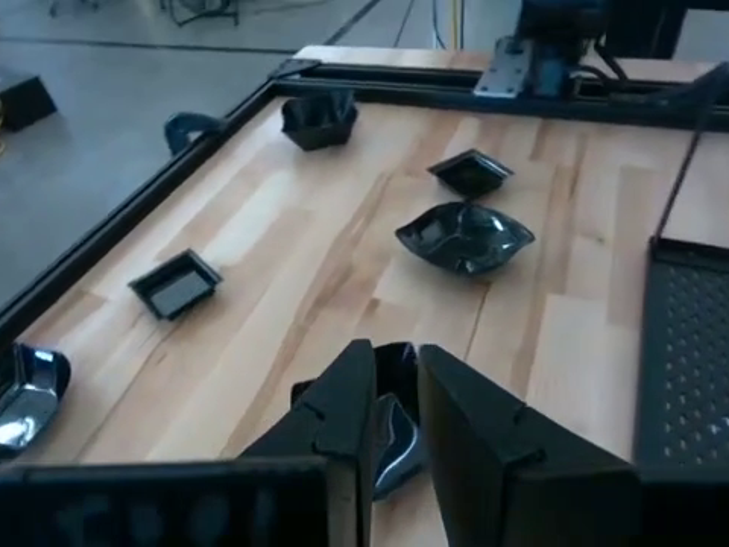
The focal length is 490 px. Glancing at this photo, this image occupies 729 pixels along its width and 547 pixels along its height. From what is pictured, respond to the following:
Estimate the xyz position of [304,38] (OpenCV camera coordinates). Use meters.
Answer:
(-0.401, -1.559, 3.259)

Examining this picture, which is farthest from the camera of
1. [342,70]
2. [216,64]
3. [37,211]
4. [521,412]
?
[216,64]

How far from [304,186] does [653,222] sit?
0.335 m

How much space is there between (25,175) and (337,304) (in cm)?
261.2

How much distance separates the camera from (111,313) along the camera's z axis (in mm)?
420

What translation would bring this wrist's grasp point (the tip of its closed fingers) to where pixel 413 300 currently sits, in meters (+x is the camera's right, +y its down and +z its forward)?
(0.031, 0.001, 0.288)

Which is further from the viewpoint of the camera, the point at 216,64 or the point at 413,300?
the point at 216,64

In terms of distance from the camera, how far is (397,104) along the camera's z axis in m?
0.639

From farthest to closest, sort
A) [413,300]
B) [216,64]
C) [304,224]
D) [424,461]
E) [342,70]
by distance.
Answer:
1. [216,64]
2. [342,70]
3. [304,224]
4. [413,300]
5. [424,461]

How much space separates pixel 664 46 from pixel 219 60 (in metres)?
2.909

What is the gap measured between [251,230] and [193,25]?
3.920 m

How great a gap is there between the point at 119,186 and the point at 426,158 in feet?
6.754

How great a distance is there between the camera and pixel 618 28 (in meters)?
0.810

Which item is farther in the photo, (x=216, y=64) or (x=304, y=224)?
(x=216, y=64)

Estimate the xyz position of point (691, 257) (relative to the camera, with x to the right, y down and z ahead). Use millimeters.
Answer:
(263, -13, 398)

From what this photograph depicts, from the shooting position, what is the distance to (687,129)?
52.8 cm

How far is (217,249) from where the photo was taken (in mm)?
467

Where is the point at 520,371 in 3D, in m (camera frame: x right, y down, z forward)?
(0.107, 0.068, 0.340)

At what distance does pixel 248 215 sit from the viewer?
50.2 cm

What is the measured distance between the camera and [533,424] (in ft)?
0.227

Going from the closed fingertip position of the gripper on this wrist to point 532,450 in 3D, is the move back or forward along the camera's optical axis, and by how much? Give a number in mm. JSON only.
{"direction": "back", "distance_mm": 48}

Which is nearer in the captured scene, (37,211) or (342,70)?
(342,70)

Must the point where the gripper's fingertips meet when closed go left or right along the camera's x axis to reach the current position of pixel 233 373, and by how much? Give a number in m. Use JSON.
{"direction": "left", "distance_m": 0.106}

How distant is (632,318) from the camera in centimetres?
36.2

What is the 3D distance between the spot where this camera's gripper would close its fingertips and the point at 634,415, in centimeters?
26.6

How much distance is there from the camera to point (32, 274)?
1.826 meters

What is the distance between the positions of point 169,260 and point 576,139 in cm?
44.1
